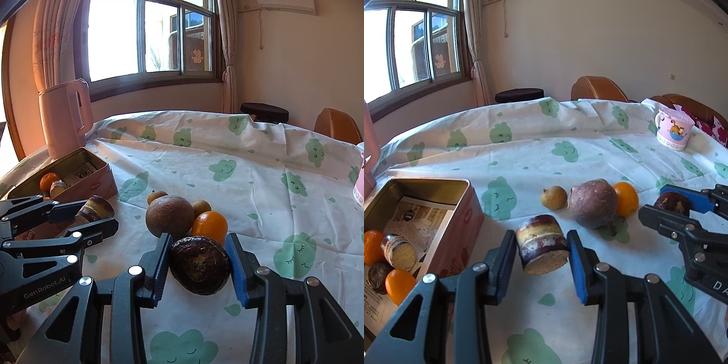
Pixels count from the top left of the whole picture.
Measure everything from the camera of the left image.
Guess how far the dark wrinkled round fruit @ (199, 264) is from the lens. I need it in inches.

~3.6 inches

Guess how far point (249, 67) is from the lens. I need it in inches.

~73.8 inches

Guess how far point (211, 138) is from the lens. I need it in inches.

~13.4 inches

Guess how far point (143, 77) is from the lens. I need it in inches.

~50.7 inches

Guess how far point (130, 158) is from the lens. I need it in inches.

~13.0 inches

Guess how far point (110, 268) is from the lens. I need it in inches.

~5.7 inches

